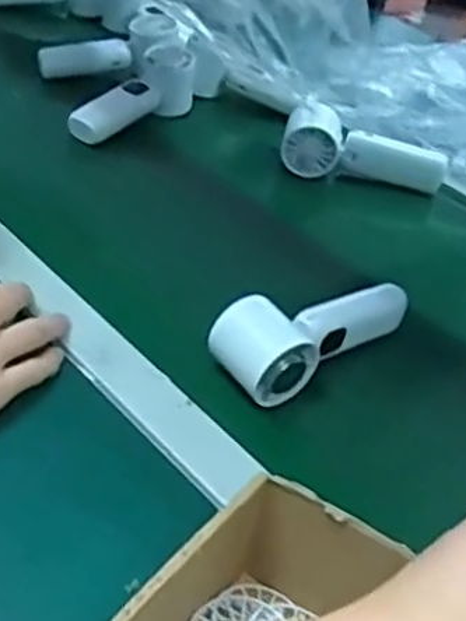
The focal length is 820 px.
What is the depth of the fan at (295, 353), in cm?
57.6
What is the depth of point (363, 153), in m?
0.789
